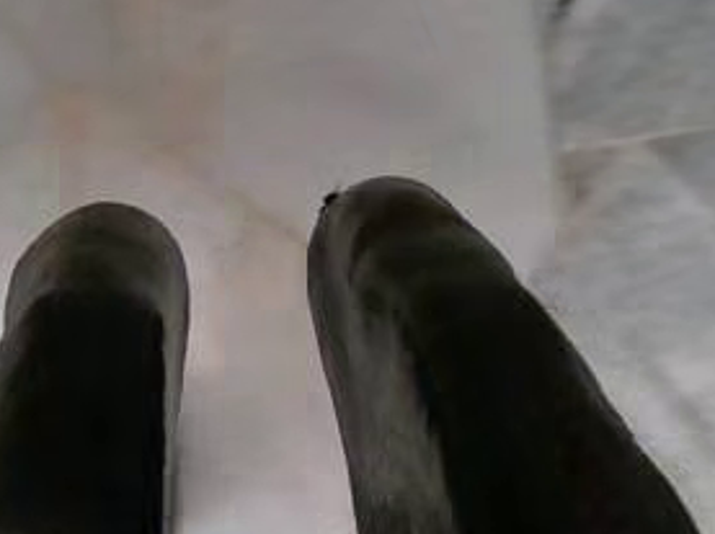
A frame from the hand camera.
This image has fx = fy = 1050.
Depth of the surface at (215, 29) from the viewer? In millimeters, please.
627 millimeters

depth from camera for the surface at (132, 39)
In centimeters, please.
62.0 centimeters

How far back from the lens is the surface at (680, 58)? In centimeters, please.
67.1 centimeters

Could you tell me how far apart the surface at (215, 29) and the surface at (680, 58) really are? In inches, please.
11.1 inches

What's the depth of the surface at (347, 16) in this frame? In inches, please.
25.2 inches

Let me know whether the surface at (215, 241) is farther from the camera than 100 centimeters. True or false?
false

